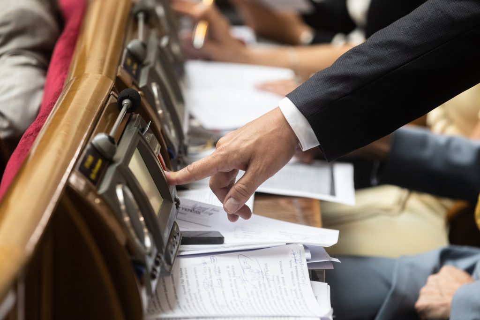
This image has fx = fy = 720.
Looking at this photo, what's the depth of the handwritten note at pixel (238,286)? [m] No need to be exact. 0.98 meters
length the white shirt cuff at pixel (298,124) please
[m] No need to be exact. 0.08 meters
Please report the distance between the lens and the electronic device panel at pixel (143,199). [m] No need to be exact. 0.94 meters
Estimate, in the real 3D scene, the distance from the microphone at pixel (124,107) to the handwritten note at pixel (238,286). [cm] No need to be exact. 29 centimeters
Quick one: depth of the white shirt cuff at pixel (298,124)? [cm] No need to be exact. 105 centimeters
